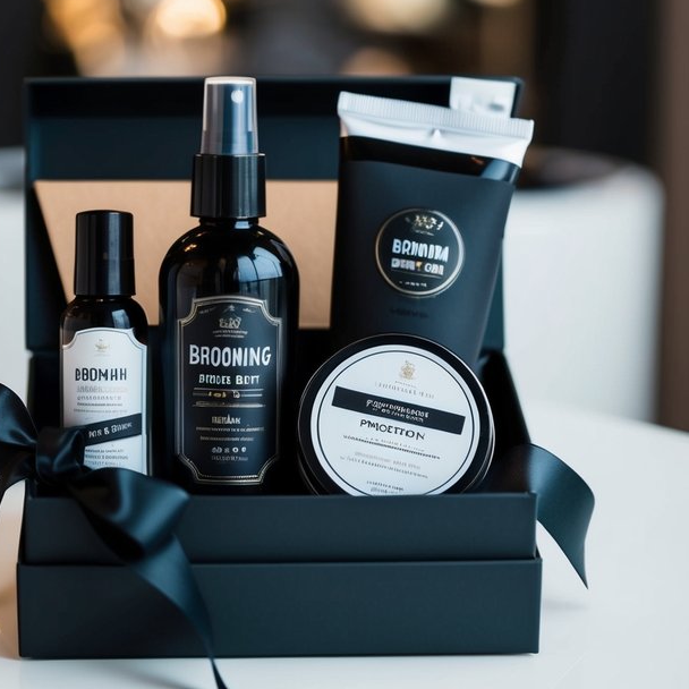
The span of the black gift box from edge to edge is 21 cm.
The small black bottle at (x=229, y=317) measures 5 cm across.
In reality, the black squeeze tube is 8 cm wide.
